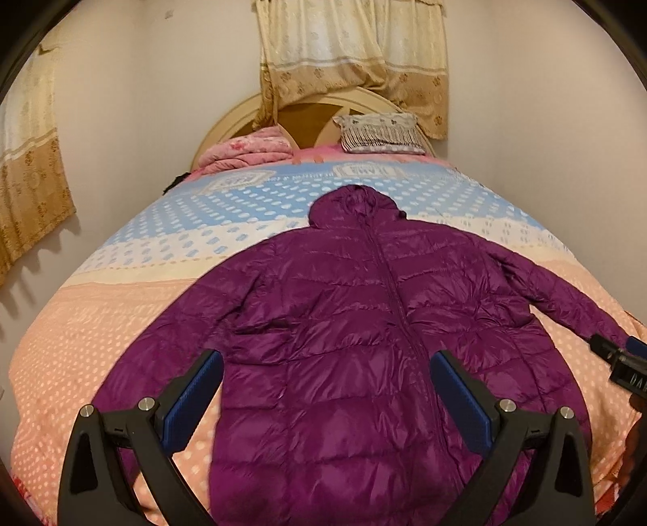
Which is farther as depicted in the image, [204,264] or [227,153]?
[227,153]

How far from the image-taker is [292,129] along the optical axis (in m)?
1.530

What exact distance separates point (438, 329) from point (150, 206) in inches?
46.63

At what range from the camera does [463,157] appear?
160.3cm

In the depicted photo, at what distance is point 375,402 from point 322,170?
990 millimetres

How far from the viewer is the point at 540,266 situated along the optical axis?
359mm

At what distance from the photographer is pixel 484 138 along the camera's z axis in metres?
1.467

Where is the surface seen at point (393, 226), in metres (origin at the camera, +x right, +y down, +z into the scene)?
(0.127, -0.099, 0.453)

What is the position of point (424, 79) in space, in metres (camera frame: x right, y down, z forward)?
(0.720, -1.458, 1.277)

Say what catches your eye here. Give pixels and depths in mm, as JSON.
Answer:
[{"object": "striped pillow", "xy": [380, 136], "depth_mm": 1363}, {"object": "folded pink blanket", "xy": [247, 152], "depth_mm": 1229}, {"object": "purple hooded puffer jacket", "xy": [356, 324], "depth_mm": 269}]

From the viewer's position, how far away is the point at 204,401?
0.270 ft

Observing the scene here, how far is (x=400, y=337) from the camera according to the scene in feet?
0.843

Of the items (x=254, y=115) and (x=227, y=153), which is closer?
(x=227, y=153)

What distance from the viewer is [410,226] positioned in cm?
44.4

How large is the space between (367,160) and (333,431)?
126.4 cm

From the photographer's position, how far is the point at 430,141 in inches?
61.68

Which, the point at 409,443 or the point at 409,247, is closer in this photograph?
the point at 409,443

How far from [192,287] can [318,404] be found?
277 mm
